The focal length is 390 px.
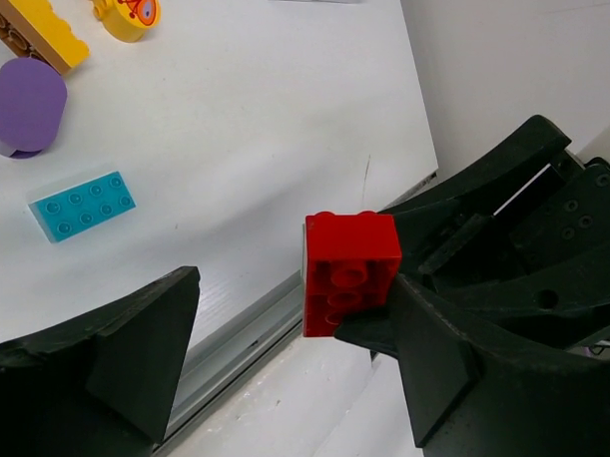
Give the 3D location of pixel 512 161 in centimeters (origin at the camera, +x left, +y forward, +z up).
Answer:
(-9.5, 17.8, 3.1)

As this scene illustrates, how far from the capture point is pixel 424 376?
10.0 cm

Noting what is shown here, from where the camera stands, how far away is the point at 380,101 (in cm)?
61.7

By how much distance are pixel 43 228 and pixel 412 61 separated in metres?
0.64

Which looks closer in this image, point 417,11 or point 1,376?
point 1,376

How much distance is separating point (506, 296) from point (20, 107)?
0.30 m

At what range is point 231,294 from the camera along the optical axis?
399 millimetres

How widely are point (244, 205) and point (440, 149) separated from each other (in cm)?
51.4

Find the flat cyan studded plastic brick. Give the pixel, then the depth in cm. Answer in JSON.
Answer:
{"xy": [84, 204], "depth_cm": 28.8}

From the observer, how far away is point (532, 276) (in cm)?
14.8

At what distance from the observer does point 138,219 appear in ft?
1.10

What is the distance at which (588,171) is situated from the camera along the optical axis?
165 millimetres

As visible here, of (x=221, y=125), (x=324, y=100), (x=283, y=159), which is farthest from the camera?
(x=324, y=100)

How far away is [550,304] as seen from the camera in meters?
0.14

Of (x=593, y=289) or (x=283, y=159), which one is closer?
(x=593, y=289)

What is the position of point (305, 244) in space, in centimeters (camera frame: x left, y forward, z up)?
(0.0, 13.8, -0.6)

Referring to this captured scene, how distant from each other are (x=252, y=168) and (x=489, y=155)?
281 mm

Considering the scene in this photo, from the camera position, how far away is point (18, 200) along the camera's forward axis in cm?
27.4
